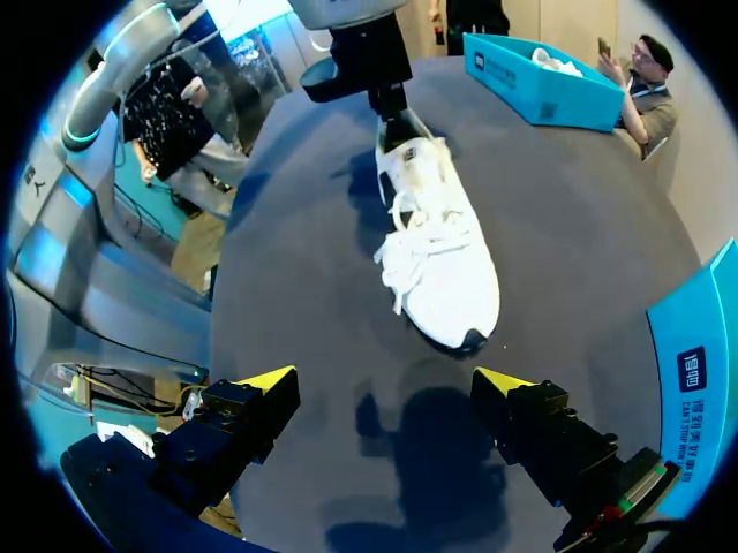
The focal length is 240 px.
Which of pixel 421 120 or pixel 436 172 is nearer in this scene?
pixel 436 172

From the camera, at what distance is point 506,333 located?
0.232 meters

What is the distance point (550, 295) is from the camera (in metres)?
0.235

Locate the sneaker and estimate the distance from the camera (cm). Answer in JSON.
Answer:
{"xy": [444, 247], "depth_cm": 19.9}

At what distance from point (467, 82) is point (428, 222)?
58.8 cm

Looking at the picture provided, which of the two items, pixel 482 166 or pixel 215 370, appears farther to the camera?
pixel 482 166

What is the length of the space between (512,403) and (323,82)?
11.73 inches

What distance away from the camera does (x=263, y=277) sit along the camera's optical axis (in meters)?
0.322

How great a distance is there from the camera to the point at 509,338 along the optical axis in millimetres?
229

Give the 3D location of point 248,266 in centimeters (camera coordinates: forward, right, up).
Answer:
(33.7, -21.5, 2.7)

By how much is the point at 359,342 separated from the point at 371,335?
1.6cm

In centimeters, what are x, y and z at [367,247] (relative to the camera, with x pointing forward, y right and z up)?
(30.5, -2.3, 4.6)

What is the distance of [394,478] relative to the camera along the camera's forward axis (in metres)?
0.194

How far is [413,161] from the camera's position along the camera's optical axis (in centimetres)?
24.9

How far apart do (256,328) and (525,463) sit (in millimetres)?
325

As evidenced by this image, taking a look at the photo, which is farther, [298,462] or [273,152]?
[273,152]

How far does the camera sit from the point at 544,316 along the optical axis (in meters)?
0.228

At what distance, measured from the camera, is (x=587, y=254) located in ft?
0.789
